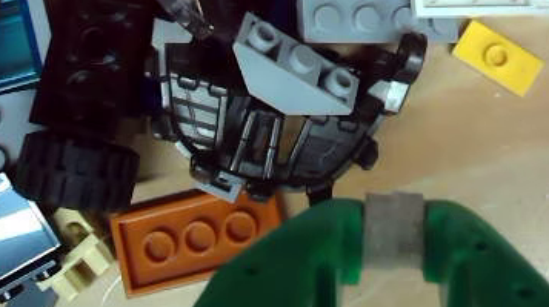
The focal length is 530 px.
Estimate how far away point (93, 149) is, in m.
0.13
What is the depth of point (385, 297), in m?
0.15
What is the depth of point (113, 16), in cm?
13.7
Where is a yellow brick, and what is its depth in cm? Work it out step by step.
Location: (486, 49)
Endpoints: (462, 36), (534, 80)
Span in pixels = √((534 − 462)² + (80 − 36)²) = 84 px
Physical span ≈ 2.4 cm
Depth = focal length × physical span ÷ span in pixels = 530 × 2.4 ÷ 84 = 15.1 cm
